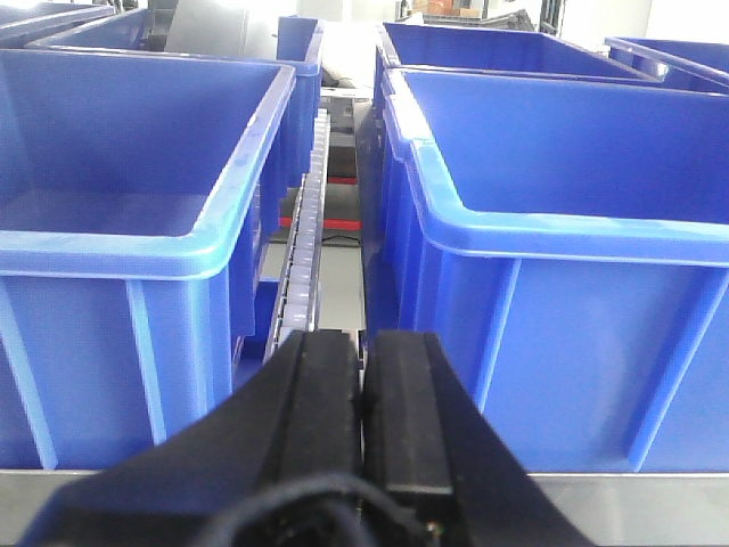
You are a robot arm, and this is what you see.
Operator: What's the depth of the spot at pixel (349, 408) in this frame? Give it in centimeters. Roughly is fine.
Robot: 9
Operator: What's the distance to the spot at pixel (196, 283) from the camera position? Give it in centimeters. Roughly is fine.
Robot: 27
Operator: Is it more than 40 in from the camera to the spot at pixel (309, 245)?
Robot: no
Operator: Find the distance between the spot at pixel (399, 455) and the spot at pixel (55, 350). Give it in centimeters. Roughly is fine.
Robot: 26
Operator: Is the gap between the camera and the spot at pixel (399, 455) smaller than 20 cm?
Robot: yes
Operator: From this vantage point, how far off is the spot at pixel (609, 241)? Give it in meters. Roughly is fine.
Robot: 0.26
